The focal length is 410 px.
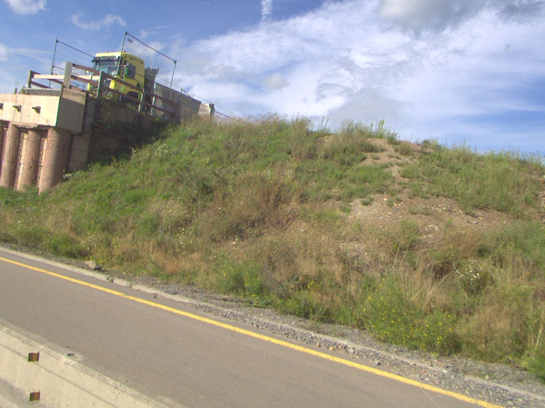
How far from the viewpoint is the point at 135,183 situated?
51.6ft

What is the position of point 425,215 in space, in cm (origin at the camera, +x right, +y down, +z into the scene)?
(419, 31, 1142)

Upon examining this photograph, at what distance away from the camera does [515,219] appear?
429 inches

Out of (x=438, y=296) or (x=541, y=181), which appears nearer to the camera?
(x=438, y=296)

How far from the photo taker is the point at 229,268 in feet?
25.3

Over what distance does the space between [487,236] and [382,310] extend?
5.07 m

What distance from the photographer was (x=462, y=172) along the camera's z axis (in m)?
14.6

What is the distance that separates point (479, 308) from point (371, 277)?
2024mm

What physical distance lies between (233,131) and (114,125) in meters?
5.64

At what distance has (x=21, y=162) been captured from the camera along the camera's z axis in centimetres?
1858

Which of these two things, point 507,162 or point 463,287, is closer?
point 463,287

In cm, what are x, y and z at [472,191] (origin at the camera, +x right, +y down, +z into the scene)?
(631, -38, 1323)

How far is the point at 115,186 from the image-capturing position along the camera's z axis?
15.7 m

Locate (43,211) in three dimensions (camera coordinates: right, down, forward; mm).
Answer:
(-7252, 222, 12543)

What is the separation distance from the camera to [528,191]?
583 inches

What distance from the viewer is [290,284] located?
284 inches

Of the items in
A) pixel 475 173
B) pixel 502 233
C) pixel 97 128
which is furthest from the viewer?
pixel 97 128

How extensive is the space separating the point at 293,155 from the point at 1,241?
1014cm

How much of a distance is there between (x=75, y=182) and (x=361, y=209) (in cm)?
1201

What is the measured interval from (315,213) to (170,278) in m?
4.37

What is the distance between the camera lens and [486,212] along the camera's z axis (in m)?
12.3

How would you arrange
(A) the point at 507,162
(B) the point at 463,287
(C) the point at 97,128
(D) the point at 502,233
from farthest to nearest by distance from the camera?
(C) the point at 97,128 → (A) the point at 507,162 → (D) the point at 502,233 → (B) the point at 463,287

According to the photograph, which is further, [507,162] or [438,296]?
[507,162]
